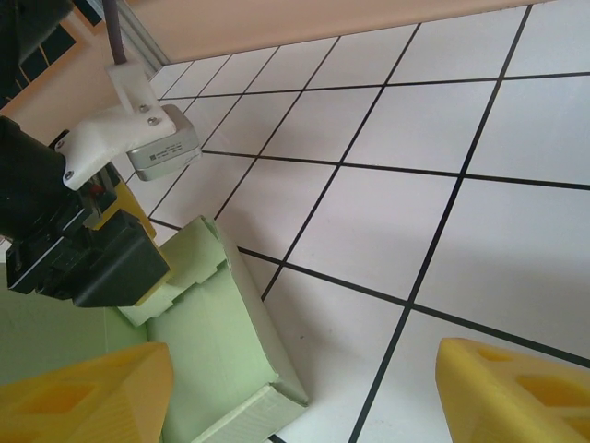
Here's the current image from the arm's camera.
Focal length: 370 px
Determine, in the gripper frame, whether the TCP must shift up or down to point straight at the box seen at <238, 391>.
down
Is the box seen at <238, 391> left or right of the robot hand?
left
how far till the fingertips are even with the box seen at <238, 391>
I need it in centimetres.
9.1
